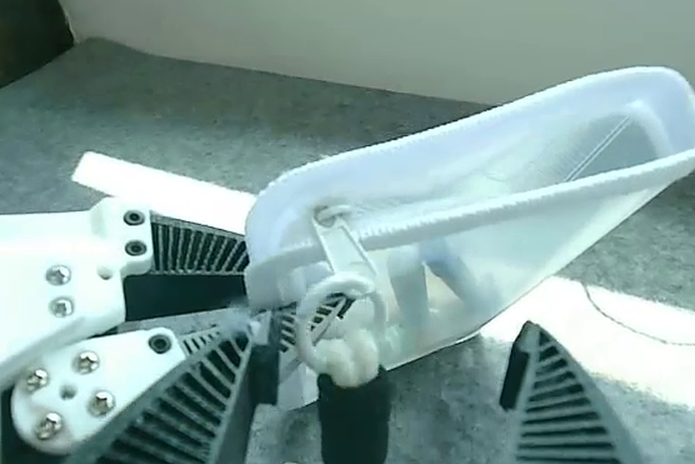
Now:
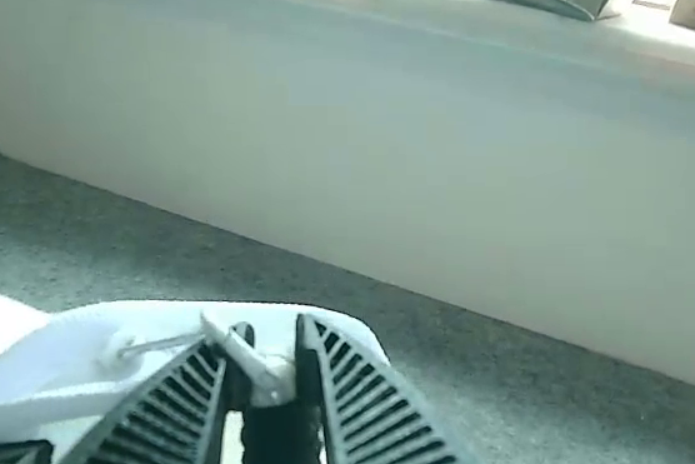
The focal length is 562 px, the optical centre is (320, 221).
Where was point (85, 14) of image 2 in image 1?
out of view
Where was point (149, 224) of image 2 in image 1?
[285, 92]
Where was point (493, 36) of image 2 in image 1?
out of view
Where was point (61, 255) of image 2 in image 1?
[212, 132]
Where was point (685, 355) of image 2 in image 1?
out of view
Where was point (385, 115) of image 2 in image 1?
out of view
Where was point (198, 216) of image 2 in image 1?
[330, 76]
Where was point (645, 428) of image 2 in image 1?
out of view
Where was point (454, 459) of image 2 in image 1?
on the gripper
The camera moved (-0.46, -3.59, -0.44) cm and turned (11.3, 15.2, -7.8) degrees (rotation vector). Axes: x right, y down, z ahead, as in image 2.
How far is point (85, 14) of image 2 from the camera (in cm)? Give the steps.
Same point in image 1: out of view, so can't triangulate
Depth by eye ≈ 50.9 cm
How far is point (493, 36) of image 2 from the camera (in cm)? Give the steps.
Same point in image 1: out of view, so can't triangulate
Depth by eye ≈ 39.9 cm
